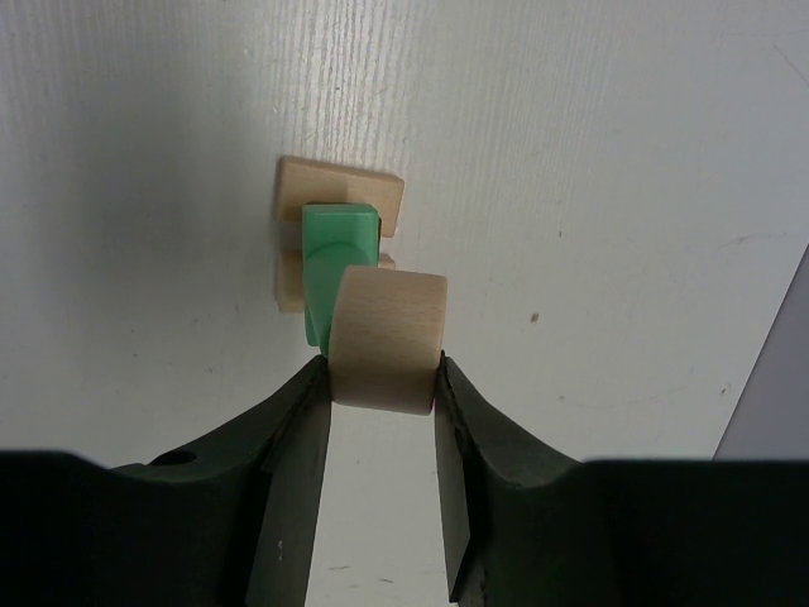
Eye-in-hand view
Does the pale rounded block at (386, 340) fail to be farther from the camera than the mint green block at (341, 233)?
1. yes
2. no
Answer: 1
With y measured downward from the top of the image, whose center has the higher y number, the mint green block at (341, 233) or the pale rounded block at (386, 340)?
1. the mint green block
2. the pale rounded block
Answer: 2
After rotating the image 180 degrees, would the mint green block at (341, 233) be shown lower than the pale rounded block at (386, 340)?
1. no
2. yes
Answer: 2
